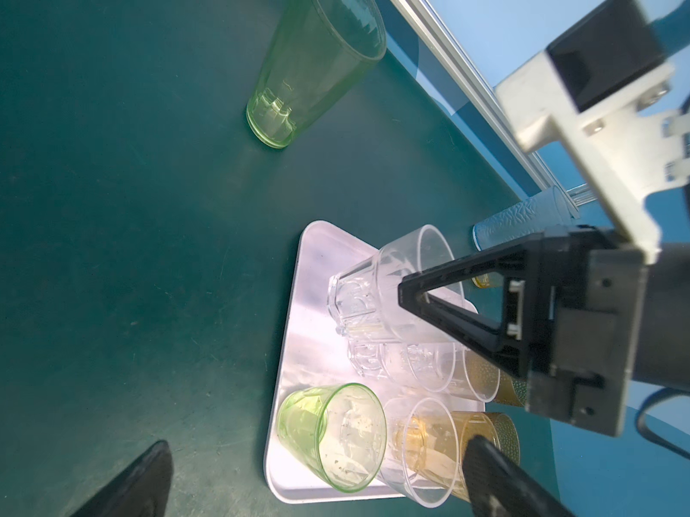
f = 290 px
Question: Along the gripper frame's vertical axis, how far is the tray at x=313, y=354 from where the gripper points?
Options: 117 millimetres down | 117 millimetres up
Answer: 117 millimetres down

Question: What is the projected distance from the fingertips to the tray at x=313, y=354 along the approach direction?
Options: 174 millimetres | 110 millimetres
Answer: 174 millimetres

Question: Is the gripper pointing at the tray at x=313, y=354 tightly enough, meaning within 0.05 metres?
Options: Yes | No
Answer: No

